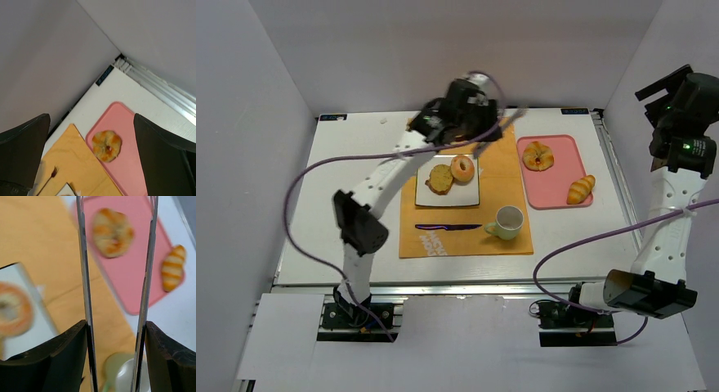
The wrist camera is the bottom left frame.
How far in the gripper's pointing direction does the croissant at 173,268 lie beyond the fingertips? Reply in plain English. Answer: 0.298 metres more.
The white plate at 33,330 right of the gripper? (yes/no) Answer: no
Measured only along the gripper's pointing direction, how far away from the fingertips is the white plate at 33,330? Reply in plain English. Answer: About 0.107 metres along the axis.
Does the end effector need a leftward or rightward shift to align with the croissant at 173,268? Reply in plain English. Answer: That's right.
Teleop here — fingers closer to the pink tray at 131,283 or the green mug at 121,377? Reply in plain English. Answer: It would be the green mug.
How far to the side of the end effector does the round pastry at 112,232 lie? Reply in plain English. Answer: 0.019 metres left, approximately.
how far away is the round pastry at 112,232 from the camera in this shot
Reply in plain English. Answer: Roughly 0.419 metres from the viewpoint.
